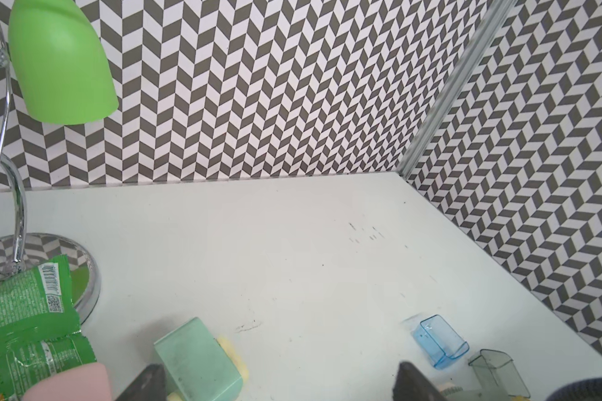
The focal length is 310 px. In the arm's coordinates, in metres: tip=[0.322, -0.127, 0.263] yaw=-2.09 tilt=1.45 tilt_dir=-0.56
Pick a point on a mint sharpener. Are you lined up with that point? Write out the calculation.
Mint sharpener: pixel (202, 363)
Spot straight below the gripper: below the picture
Offset right in the picture ≈ -0.004 m
Offset up in the picture ≈ 0.110 m
Picture right, in the arm's axes = (cos(yaw), sin(yaw)) = (cos(-2.09), sin(-2.09)) = (-0.496, -0.868)
Picture up, in the arm's axes = (-sin(yaw), cos(yaw)) = (0.868, -0.496)
Move = offset right × picture right + offset up × picture up = -0.004 × (-0.496, -0.868) + 0.110 × (0.868, -0.496) = (0.097, -0.051) m
Goal = tip + move = (0.322, -0.127) + (0.097, -0.051) = (0.419, -0.178) m
Distance to move = √(0.097² + (-0.051)²) = 0.110 m
Lined up (within 0.02 m)? 0.110 ≥ 0.02, so no
